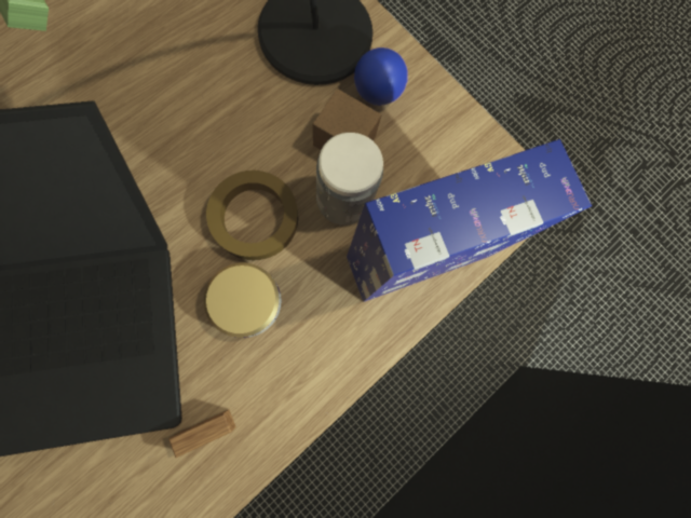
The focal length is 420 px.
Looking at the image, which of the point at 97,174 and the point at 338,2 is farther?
the point at 338,2

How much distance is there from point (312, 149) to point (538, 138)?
1067 millimetres

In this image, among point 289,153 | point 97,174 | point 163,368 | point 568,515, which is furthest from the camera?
point 568,515

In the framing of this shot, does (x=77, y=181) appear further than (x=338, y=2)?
No

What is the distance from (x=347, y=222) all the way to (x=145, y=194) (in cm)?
25.6

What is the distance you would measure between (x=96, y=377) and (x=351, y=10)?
0.564 metres

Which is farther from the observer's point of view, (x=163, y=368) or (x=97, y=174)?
(x=163, y=368)

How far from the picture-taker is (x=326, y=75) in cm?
55.8

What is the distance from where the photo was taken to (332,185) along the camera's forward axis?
16.71 inches

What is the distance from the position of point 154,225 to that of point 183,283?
0.258ft

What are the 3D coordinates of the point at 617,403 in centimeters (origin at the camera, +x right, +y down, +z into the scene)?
(48.7, 25.8, 75.7)

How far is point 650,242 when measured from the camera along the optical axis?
1.312 meters

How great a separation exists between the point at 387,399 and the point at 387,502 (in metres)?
0.260

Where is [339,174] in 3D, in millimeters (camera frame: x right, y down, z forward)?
(-6, -85, 426)

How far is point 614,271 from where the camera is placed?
1.286 m

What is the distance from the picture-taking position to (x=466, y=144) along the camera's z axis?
0.572 metres

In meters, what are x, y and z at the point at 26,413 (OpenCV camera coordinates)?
(-0.348, 0.169, 0.461)

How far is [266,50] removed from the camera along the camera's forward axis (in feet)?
1.841

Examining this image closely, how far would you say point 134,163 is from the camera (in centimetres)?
53.6

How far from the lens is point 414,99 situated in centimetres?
57.9

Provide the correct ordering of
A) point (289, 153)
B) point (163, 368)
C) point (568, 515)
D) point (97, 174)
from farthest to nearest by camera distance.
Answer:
point (568, 515) > point (289, 153) > point (163, 368) > point (97, 174)

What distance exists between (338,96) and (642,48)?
1.491 metres

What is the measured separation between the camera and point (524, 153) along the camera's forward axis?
34.2 cm
